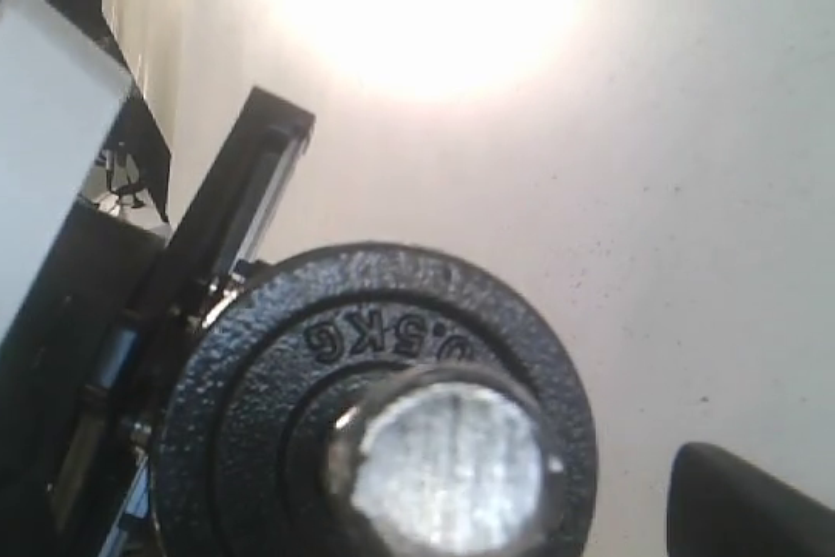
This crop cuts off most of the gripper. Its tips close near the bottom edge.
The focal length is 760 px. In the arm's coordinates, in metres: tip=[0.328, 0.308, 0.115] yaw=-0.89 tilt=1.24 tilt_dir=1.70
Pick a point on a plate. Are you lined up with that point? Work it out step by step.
Plate: pixel (264, 432)
Going straight down, the gripper lands at: (824, 535)
Gap right in the image ≈ 0.013 m (as if seen from straight overhead; perspective puts the point's pixel left of the landing spot)
Gap up in the image ≈ 0.016 m
Image right, in the arm's axes = (cos(yaw), sin(yaw)) = (cos(-0.89), sin(-0.89)) = (0.629, -0.777)
Image up, in the arm's axes = (-sin(yaw), cos(yaw)) = (0.777, 0.629)
Move = gap right × image right + gap up × image up = 0.013 × (0.629, -0.777) + 0.016 × (0.777, 0.629) = (0.021, 0.000) m
Goal = tip + move = (0.328, 0.308) + (0.021, 0.000) = (0.349, 0.308) m
Distance to move = √(0.021² + 0.000²) = 0.021 m
Lined up (within 0.02 m)? 0.021 ≥ 0.02, so no
